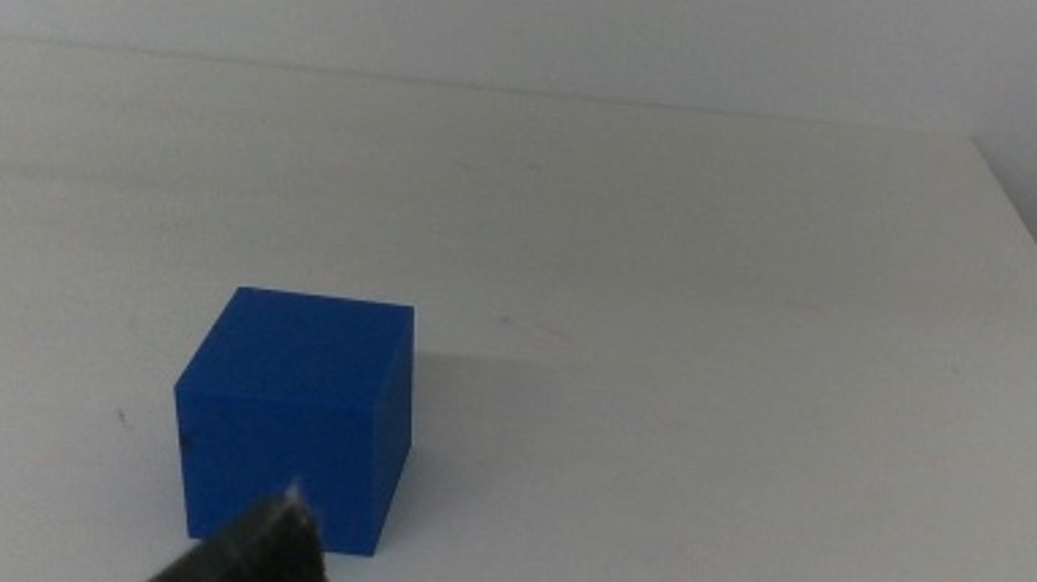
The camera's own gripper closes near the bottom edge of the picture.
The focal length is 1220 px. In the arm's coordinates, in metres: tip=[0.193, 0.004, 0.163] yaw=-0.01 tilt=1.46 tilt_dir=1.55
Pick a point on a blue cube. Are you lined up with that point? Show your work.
Blue cube: at (301, 415)
Spot straight below the gripper: below the image
Gap right in the image ~ -0.082 m
Gap up in the image ~ 0.170 m
Image right, in the arm's axes = (cos(yaw), sin(yaw)) = (cos(-0.01), sin(-0.01)) = (1.000, -0.010)
Image up, in the arm's axes = (-sin(yaw), cos(yaw)) = (0.010, 1.000)
Move = gap right * image right + gap up * image up = -0.082 * (1.000, -0.010) + 0.170 * (0.010, 1.000) = (-0.080, 0.171) m
Target = tip + move = (0.193, 0.004) + (-0.080, 0.171) = (0.113, 0.175) m
Distance to move = sqrt((-0.080)**2 + 0.171**2) = 0.189 m
Lined up (within 0.02 m)? 0.189 >= 0.02, so no
